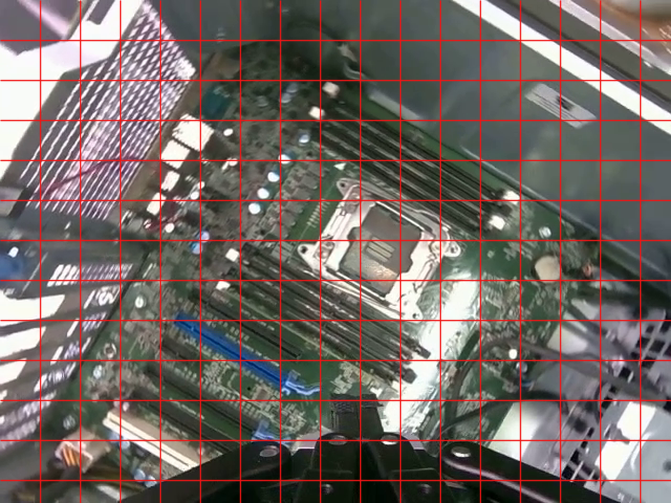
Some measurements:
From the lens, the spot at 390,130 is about 11.9 inches away.
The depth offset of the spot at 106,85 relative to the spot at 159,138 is -2.8 inches.
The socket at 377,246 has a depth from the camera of 12.0 inches.
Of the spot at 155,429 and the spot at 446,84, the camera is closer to the spot at 446,84.
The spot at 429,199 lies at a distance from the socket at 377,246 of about 2.0 inches.
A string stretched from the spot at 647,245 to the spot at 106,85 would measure 13.5 inches.
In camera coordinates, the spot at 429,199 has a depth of 11.9 inches.
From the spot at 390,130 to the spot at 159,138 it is 6.3 inches.
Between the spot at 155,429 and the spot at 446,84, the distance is 11.9 inches.
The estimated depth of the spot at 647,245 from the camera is 11.0 inches.
